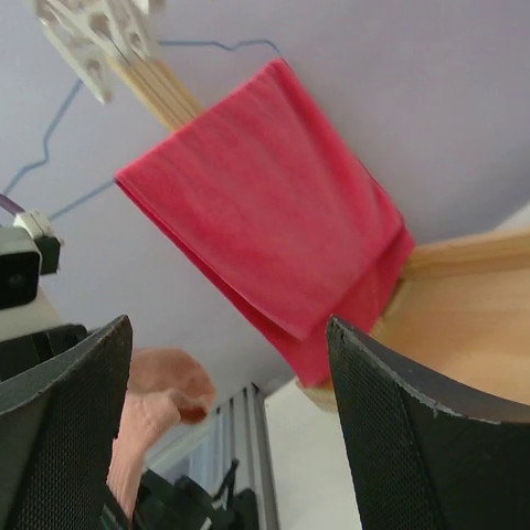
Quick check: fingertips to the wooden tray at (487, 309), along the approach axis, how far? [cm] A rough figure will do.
18 cm

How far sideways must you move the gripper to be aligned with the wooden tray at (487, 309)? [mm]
279 mm to the right

